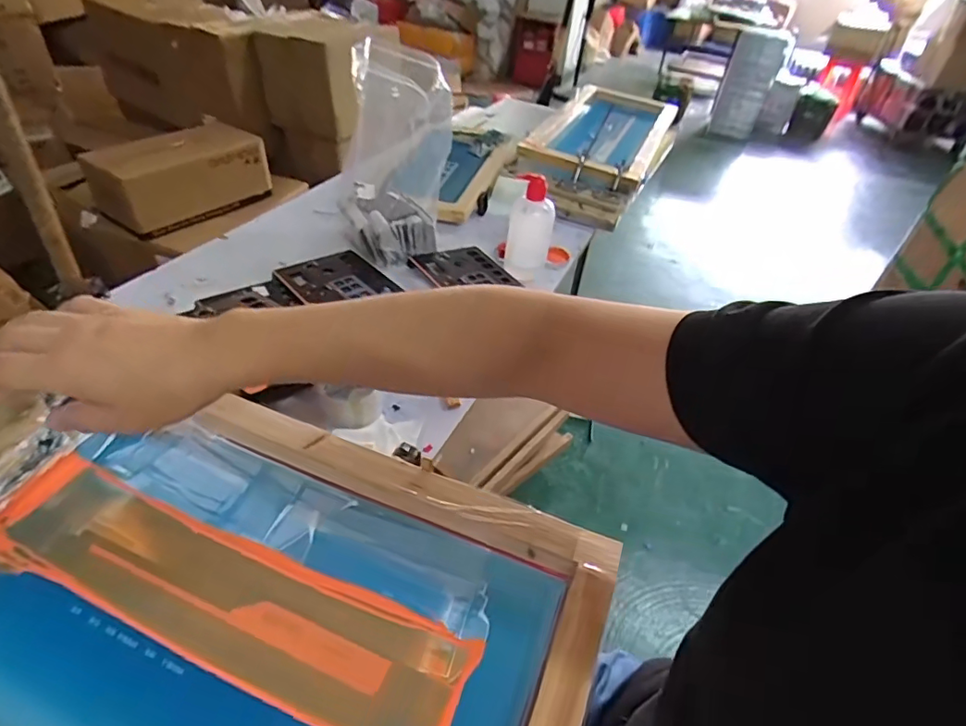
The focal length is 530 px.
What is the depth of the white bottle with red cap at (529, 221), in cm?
95.4
